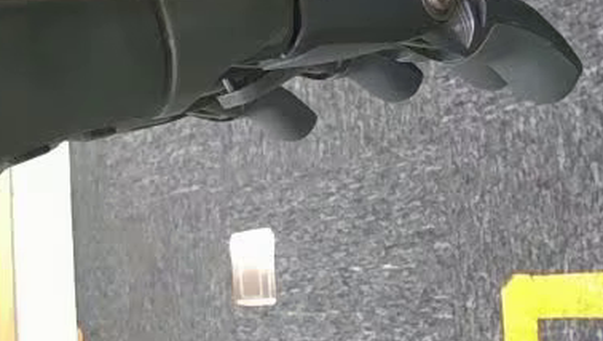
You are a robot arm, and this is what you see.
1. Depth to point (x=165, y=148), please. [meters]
Approximately 1.237 meters.
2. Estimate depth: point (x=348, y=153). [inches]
Approximately 35.2 inches.
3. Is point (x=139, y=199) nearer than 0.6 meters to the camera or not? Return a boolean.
False
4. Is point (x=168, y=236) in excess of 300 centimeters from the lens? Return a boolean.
False
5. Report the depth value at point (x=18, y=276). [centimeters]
Approximately 165.9 centimeters.
